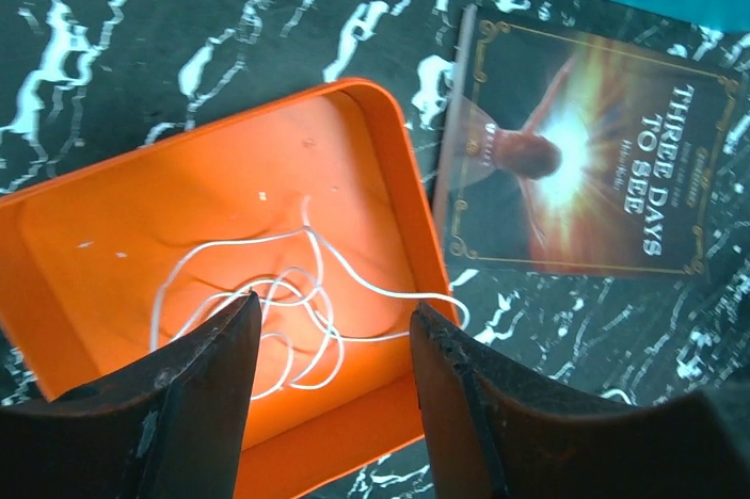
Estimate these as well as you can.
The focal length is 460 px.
tool tip to the book: 0.224 metres
gripper tip distance to the orange tray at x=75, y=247: 0.153 metres
